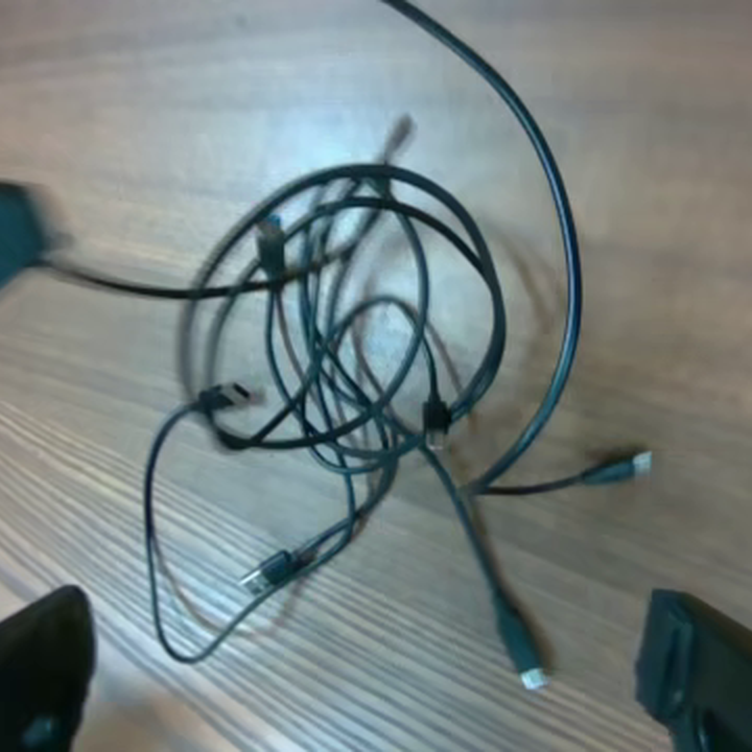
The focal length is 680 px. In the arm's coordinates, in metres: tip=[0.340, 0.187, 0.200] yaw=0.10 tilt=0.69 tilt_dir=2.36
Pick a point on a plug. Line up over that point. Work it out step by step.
Plug: at (631, 464)
Where the gripper would land: (614, 499)
Offset right in the image: about 0.007 m
Offset up in the image: about 0.014 m
Image right, in the arm's axes = (cos(yaw), sin(yaw)) = (cos(0.10), sin(0.10)) = (0.995, 0.100)
Image up, in the arm's axes = (-sin(yaw), cos(yaw)) = (-0.100, 0.995)
Move = offset right * image right + offset up * image up = 0.007 * (0.995, 0.100) + 0.014 * (-0.100, 0.995) = (0.006, 0.015) m
New position = tip + move = (0.340, 0.187) + (0.006, 0.015) = (0.346, 0.202) m
Distance to move = sqrt(0.006^2 + 0.015^2) = 0.016 m
Lined up already (within 0.02 m)? 0.016 < 0.02, so yes
